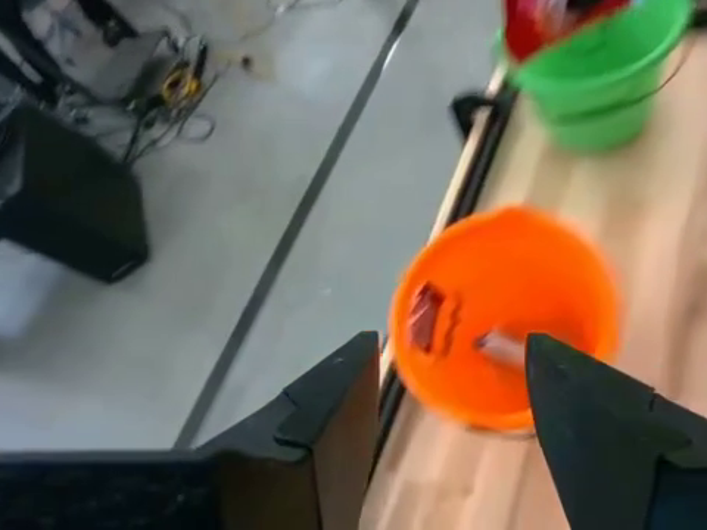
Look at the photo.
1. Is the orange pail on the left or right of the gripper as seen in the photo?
right
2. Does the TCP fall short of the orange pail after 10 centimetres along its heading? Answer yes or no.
yes
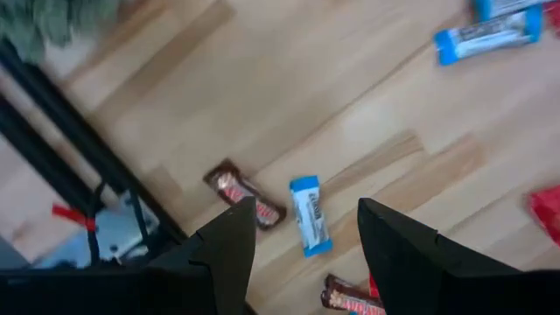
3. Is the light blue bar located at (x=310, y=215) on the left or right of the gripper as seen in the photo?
right
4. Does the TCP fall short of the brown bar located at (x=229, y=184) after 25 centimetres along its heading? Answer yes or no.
no
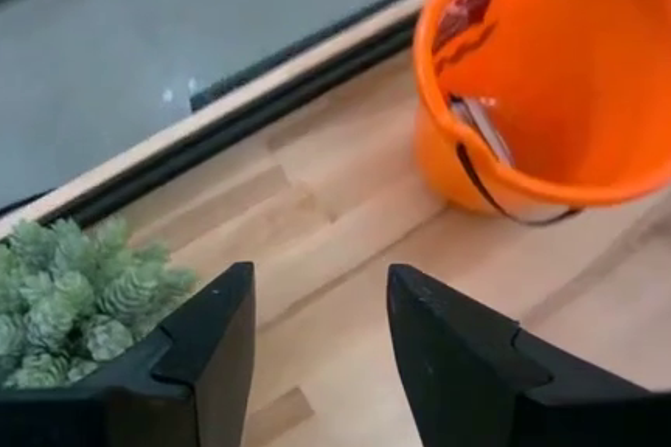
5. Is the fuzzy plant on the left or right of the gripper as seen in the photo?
left
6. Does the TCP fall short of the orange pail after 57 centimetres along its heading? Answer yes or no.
no
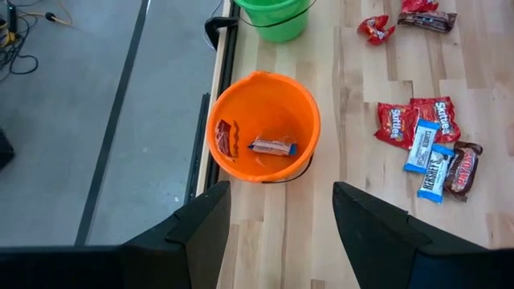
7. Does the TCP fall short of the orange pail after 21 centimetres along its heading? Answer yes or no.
yes
